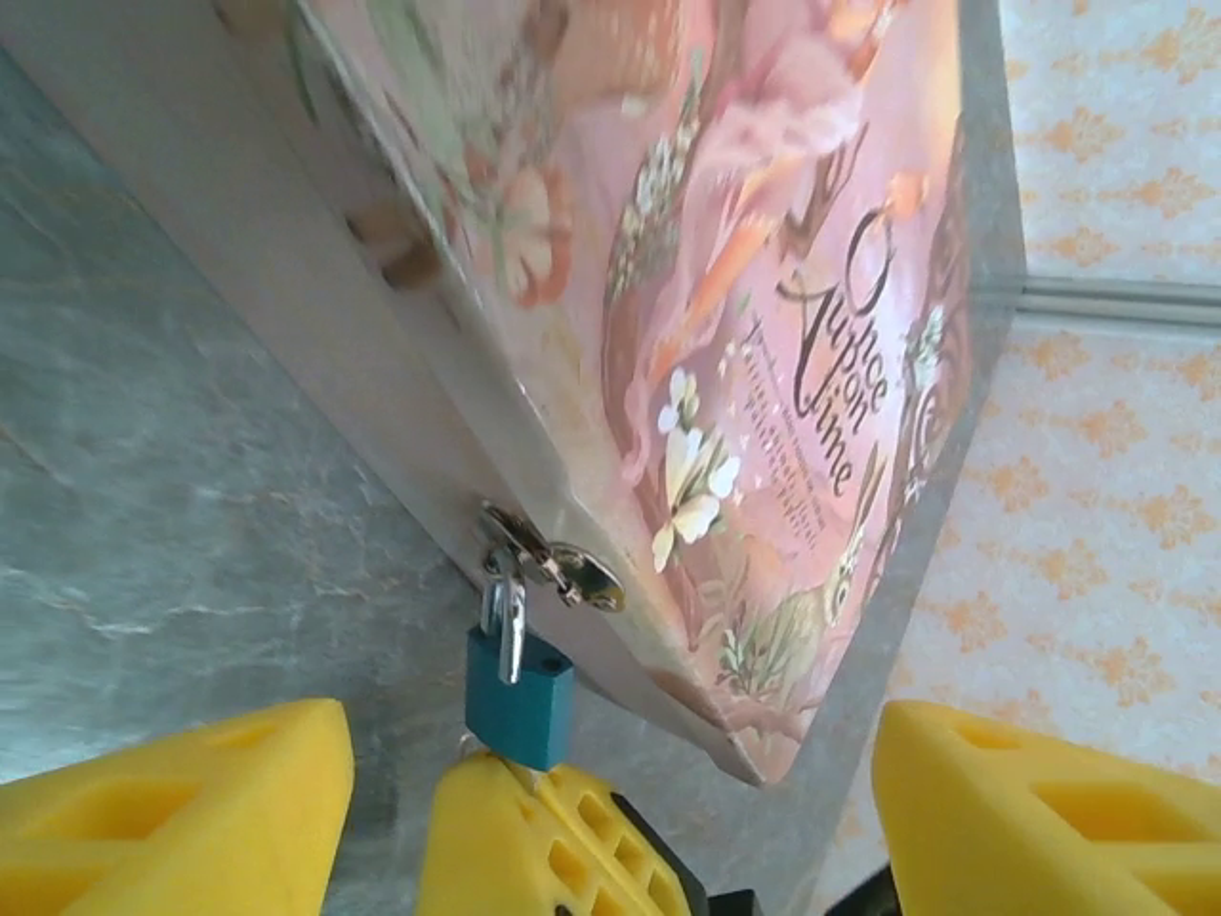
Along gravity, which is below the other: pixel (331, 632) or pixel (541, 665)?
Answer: pixel (331, 632)
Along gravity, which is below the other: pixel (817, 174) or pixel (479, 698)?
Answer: pixel (479, 698)
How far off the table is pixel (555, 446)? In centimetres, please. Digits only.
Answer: 8.5
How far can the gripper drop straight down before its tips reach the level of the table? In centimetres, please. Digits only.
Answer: 10.9
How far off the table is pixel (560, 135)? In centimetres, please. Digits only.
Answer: 8.5
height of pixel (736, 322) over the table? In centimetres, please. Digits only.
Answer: 8.5
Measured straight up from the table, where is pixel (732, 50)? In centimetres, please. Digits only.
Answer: 8.5
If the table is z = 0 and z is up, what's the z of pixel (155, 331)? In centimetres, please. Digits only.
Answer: 0.0
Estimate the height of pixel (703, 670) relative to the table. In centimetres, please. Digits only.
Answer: 8.5
